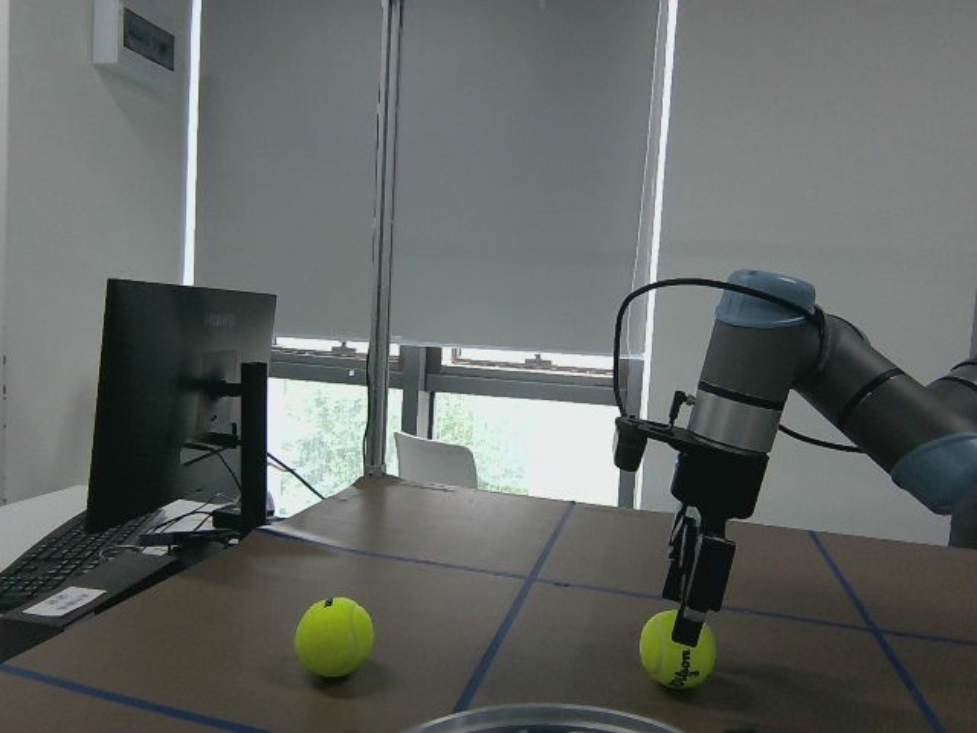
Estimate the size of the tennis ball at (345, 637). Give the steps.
Real span ≈ 6.8 cm
Edge pixels: (295, 637), (373, 637)
Span in the image = 373 - 295 = 78 px
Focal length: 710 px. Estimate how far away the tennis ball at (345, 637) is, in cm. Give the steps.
Distance from the camera = focal length · real span / span in the image = 710 · 6.8 / 78 = 61.9 cm
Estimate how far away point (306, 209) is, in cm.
260.3
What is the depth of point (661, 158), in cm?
229.7
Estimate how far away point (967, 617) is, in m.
0.854
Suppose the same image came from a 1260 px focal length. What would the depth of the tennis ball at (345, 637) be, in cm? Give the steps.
Distance from the camera = focal length · real span / span in the image = 1260 · 6.8 / 78 = 109.8 cm
